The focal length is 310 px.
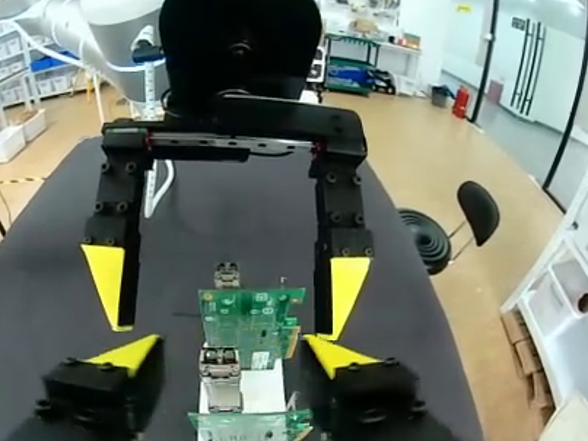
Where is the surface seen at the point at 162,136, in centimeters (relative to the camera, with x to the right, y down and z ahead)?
(-6.5, -4.3, 14.2)

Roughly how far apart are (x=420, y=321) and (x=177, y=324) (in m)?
0.283

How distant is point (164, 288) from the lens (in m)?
0.338

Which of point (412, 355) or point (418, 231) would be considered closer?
point (412, 355)

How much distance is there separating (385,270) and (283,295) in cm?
25.4

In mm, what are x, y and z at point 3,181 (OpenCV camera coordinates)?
(-2384, -362, 1708)

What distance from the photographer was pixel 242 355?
0.759ft

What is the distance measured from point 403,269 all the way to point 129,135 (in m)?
0.372

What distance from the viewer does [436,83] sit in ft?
13.608

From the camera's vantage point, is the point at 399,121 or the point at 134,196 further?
the point at 399,121

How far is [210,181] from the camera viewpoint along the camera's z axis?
0.515m

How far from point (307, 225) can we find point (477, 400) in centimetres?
115.9

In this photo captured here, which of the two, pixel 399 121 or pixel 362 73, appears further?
pixel 362 73

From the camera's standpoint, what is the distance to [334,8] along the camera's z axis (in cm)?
338.9

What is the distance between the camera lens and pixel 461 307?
51.93 inches

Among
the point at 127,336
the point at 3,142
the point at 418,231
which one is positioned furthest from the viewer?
the point at 3,142

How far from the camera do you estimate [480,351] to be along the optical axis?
113.3cm

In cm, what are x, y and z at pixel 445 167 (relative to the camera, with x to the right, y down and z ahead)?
(131.5, -45.6, 240.3)

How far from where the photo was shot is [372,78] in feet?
12.187

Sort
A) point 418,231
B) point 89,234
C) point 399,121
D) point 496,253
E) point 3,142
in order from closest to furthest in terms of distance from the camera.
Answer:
point 89,234
point 418,231
point 496,253
point 3,142
point 399,121

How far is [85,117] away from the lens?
2.659 m

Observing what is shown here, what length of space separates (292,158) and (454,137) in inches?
121.01

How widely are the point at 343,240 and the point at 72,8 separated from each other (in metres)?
0.453
